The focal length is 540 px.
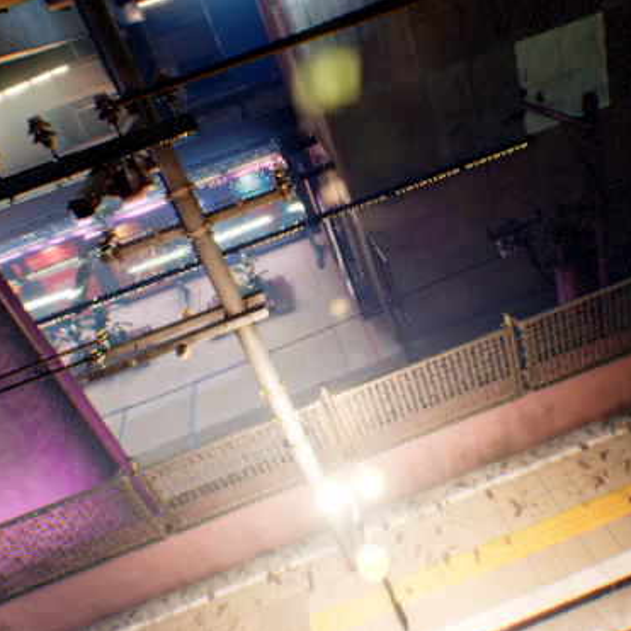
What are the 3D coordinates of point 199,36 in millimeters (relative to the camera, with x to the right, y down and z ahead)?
(-9368, -22854, 42478)

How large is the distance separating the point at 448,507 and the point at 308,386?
12.7 m

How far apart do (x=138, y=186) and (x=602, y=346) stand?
7267 mm

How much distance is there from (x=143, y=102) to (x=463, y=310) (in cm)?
1772

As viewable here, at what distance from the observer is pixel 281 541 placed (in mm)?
7986

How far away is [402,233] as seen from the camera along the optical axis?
720 inches

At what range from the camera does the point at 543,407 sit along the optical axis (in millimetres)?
7581

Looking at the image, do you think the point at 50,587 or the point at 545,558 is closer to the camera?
the point at 545,558

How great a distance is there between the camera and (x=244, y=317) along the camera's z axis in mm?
5135

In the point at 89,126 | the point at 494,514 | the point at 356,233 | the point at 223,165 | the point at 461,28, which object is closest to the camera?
the point at 494,514

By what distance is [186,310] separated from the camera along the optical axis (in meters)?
5.55

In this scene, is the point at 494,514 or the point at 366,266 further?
the point at 366,266

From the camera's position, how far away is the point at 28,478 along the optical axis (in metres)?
8.76

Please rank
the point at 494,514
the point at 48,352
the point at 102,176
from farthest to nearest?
the point at 48,352, the point at 494,514, the point at 102,176

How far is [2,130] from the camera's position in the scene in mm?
43877

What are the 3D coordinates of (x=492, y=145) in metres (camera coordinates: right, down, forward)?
(5.85, -5.66, 17.19)

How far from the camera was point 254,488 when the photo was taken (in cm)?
773

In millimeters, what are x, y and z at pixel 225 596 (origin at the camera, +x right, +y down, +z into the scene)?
(-1183, 3690, 7796)

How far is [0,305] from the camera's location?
8375 millimetres

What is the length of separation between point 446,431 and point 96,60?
4550 centimetres

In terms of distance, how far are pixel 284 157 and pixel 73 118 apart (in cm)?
3273

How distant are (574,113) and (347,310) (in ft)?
37.8

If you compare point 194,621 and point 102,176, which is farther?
point 194,621
